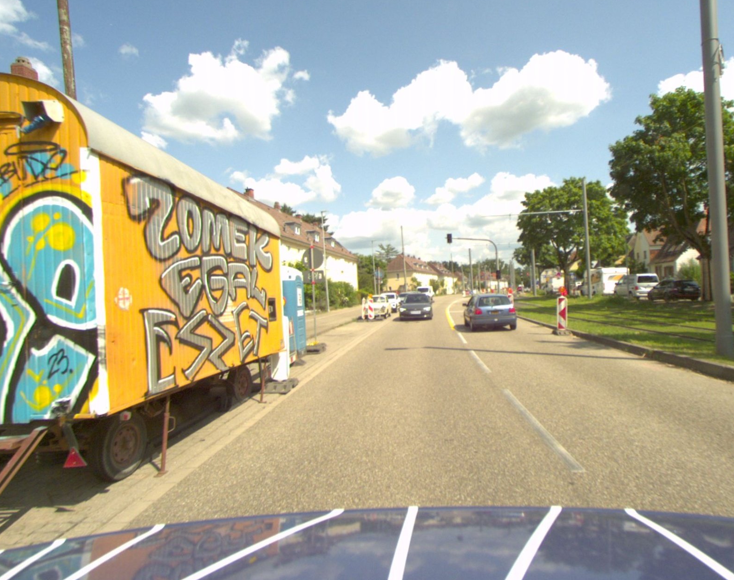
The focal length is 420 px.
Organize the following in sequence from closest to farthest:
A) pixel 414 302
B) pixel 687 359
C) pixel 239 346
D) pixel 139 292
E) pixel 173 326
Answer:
pixel 139 292 < pixel 173 326 < pixel 239 346 < pixel 687 359 < pixel 414 302

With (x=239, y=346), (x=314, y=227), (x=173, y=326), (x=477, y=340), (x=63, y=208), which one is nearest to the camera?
(x=63, y=208)

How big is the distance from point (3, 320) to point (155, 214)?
4.21 ft

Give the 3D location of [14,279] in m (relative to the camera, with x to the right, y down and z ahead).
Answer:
(-2.29, -0.06, 3.09)

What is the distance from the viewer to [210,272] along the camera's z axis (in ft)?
15.9

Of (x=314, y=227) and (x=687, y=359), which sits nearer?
(x=687, y=359)

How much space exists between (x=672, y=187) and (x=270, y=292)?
27.0 m

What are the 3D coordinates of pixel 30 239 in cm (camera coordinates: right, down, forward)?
(-218, -33, 308)

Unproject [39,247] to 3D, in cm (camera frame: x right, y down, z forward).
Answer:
(-212, -28, 306)

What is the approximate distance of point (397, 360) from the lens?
1057 cm

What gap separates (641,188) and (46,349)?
25680 millimetres

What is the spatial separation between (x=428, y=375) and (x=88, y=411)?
6.35 metres

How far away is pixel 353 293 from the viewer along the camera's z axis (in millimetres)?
44560

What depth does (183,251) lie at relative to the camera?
4292 millimetres

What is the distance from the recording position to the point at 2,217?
3080mm

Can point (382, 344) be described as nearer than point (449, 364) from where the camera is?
No

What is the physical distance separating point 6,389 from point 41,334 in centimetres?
40

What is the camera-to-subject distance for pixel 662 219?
23.8m

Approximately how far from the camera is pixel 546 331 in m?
15.4

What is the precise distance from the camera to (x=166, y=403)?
389cm

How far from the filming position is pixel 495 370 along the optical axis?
871 centimetres

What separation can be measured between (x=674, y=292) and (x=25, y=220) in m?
29.4

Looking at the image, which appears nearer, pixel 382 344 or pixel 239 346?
pixel 239 346
